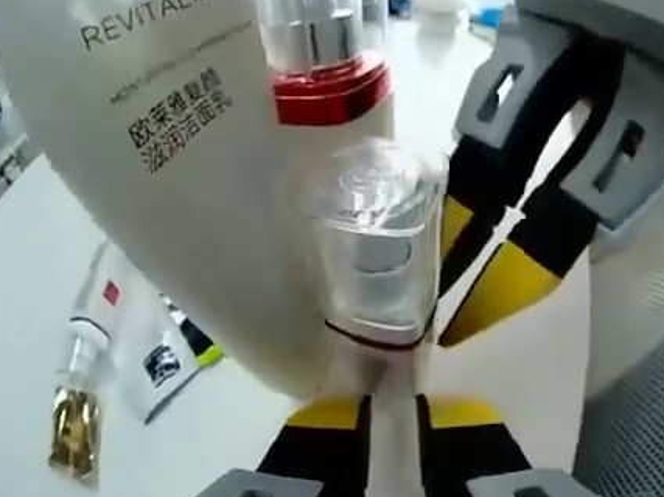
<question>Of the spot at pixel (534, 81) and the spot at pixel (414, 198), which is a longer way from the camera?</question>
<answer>The spot at pixel (534, 81), it's more distant.</answer>
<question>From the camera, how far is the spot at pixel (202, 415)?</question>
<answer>Close to 15.0 centimeters.</answer>
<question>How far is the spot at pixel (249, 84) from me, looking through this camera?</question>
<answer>The spot at pixel (249, 84) sits about 5.9 centimeters away.</answer>
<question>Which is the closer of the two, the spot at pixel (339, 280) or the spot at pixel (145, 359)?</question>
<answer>The spot at pixel (339, 280) sits closer.</answer>
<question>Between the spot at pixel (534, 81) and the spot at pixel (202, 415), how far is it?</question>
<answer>Straight line: 20.9 centimeters.</answer>
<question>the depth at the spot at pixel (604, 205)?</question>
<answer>The spot at pixel (604, 205) sits about 6.9 centimeters away.</answer>
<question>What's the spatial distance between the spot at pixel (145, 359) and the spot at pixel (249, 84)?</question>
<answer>roughly 18.5 centimeters</answer>
